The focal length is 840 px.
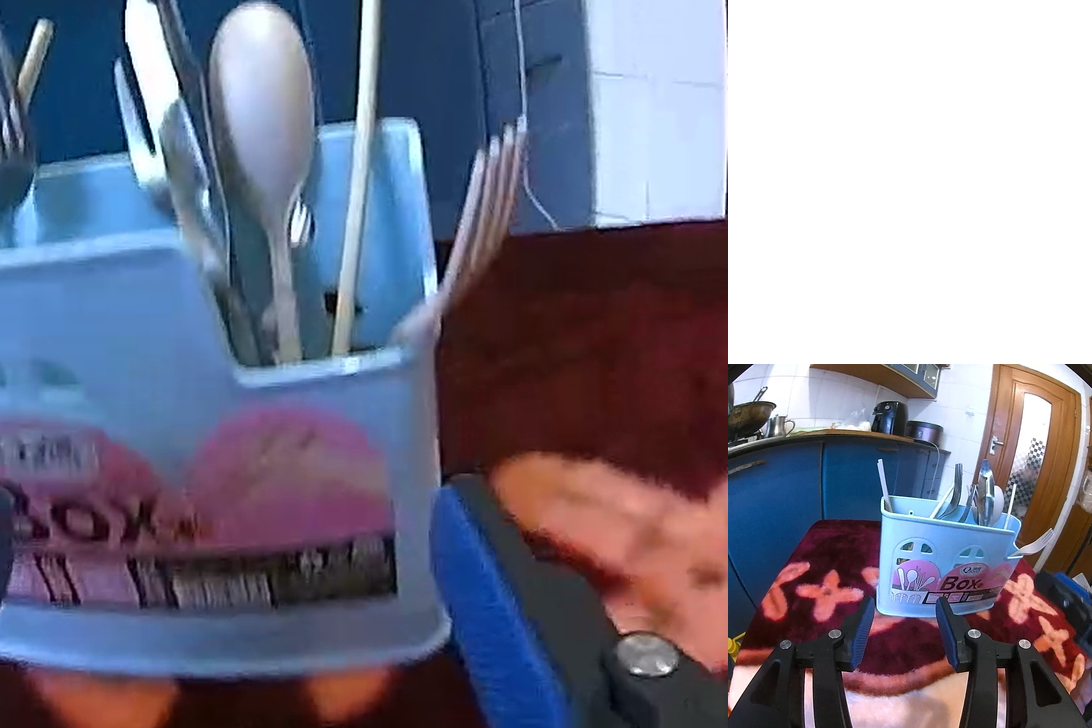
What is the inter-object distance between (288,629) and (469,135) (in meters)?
1.11

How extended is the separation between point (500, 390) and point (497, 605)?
0.822 ft

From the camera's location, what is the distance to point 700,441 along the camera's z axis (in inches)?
11.77

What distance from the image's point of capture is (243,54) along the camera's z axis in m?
0.20

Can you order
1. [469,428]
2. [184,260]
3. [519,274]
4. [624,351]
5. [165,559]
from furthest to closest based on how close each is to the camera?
[519,274] → [624,351] → [469,428] → [165,559] → [184,260]

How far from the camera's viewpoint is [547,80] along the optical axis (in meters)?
1.39

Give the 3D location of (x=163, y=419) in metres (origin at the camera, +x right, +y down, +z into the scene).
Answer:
(-0.046, 0.013, 0.189)

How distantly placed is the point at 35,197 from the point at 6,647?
14.4 cm

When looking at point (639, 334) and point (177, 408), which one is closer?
point (177, 408)

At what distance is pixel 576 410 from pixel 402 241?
142mm

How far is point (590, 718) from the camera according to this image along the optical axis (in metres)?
0.08

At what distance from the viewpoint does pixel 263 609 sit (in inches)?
8.86

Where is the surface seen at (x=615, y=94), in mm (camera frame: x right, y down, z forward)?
(504, -504, 1513)

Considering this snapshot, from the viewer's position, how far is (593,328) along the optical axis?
0.38 metres

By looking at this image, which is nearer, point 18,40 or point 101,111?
point 18,40

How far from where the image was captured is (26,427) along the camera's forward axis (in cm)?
19.0

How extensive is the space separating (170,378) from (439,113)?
3.471ft

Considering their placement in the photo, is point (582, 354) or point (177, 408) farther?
point (582, 354)

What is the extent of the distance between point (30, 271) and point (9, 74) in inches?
2.86

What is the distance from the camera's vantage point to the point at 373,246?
223 millimetres

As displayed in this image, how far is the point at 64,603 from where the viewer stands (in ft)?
0.75

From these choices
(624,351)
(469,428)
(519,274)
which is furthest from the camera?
(519,274)

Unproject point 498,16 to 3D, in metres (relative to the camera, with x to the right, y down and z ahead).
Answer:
(0.226, -0.534, 1.221)
